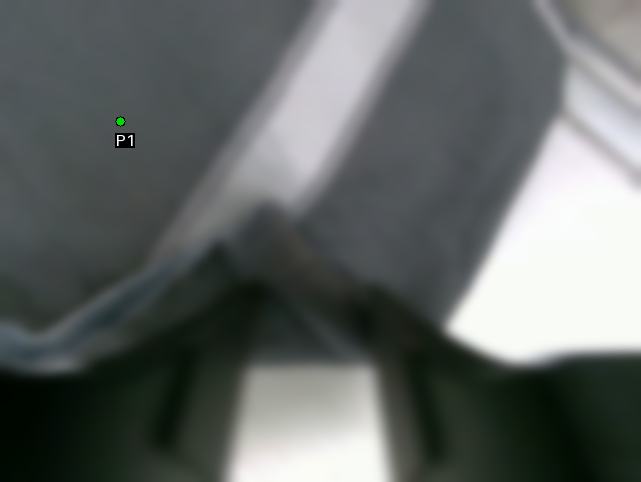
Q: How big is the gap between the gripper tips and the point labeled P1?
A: 9.7 cm.
